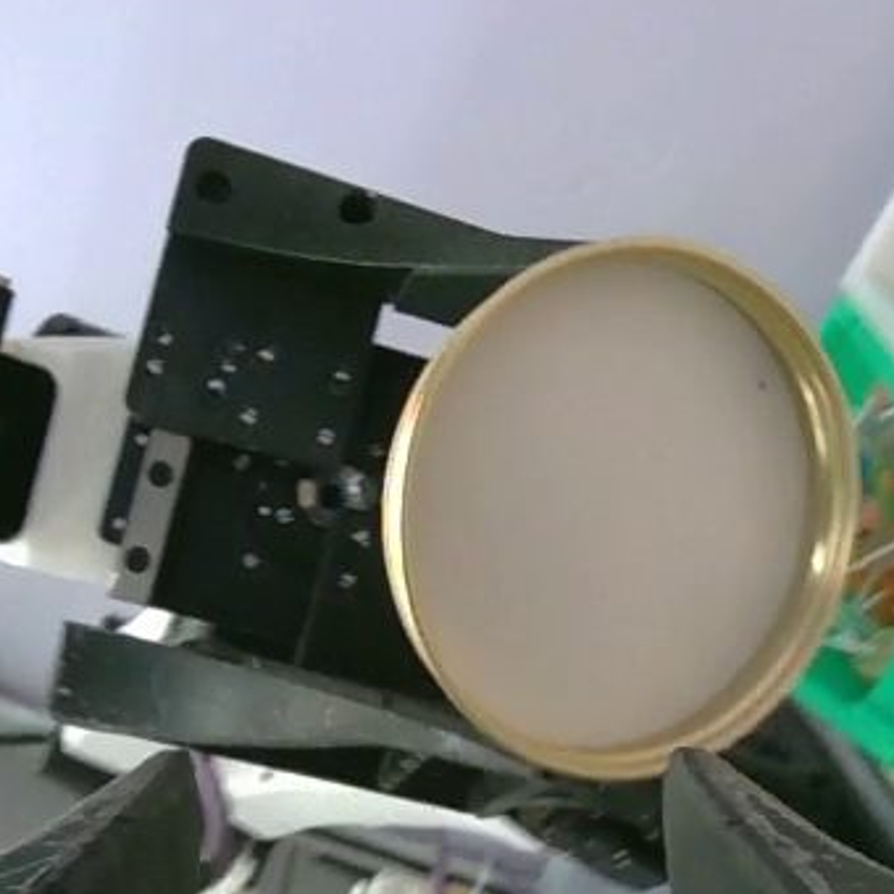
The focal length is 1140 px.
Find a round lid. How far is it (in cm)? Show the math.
Location: (621, 479)
Edge pixels: (621, 243), (621, 776)
Span in pixels = 776 - 243 = 533 px
Physical span: about 8.5 cm
Distance = focal length * physical span / span in pixels = 1140 * 8.5 / 533 = 18.2 cm
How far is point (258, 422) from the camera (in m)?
0.24
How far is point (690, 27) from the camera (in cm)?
66.6
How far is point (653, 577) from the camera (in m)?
0.19
